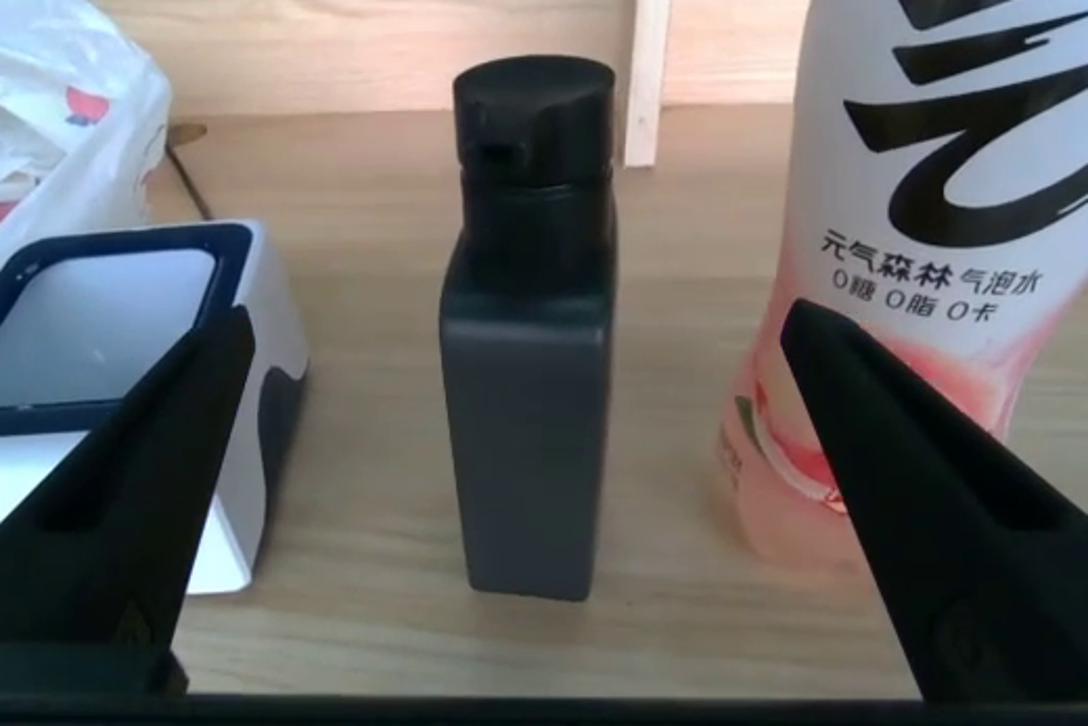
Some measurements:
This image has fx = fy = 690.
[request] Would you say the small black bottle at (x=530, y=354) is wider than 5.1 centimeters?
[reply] No
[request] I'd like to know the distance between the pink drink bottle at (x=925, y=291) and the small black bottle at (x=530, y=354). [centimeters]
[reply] 7.5
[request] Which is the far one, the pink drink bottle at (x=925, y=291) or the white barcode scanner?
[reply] white barcode scanner
